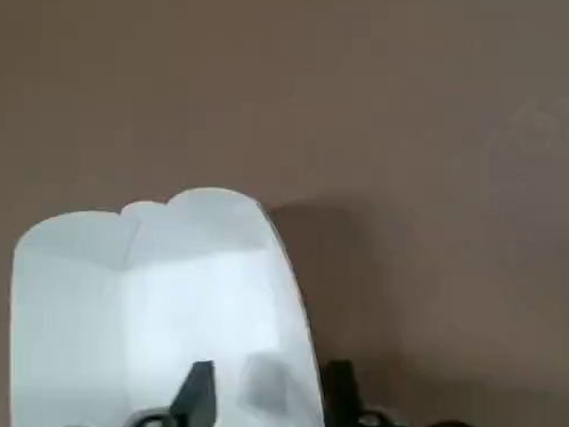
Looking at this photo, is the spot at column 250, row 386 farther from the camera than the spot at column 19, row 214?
No
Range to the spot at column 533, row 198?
Its depth is about 5.7 inches.
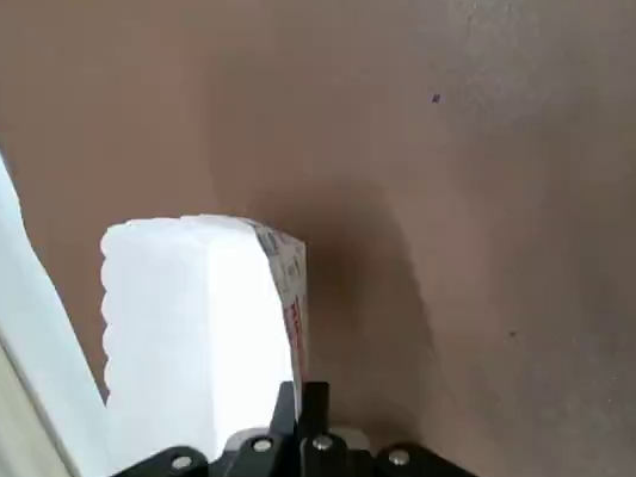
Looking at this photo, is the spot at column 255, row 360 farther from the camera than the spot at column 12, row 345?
No
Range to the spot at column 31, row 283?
Its depth is about 14.2 inches.
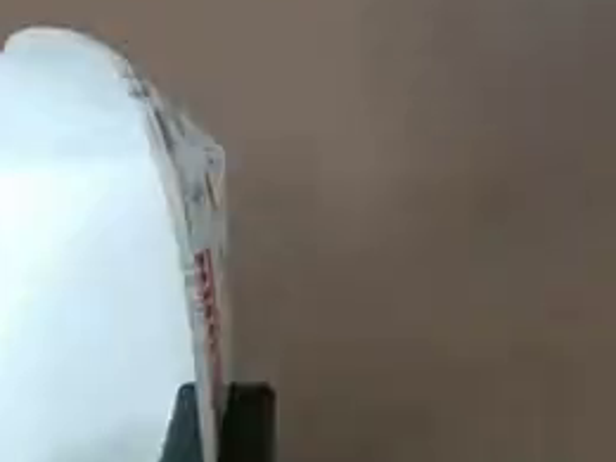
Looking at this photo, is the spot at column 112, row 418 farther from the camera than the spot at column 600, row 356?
No
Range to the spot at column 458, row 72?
Its depth is about 13.4 inches.
